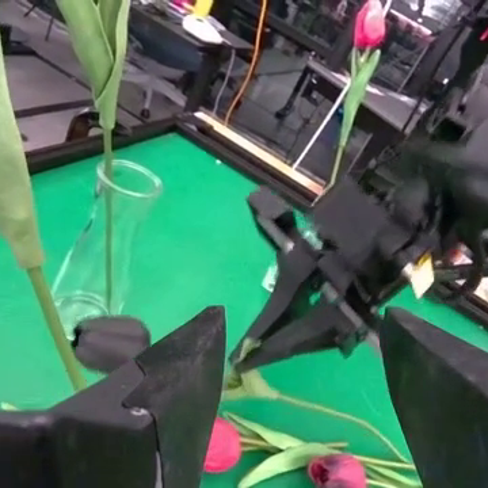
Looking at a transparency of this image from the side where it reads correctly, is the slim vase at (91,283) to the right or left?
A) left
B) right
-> A
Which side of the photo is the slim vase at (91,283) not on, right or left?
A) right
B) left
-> A
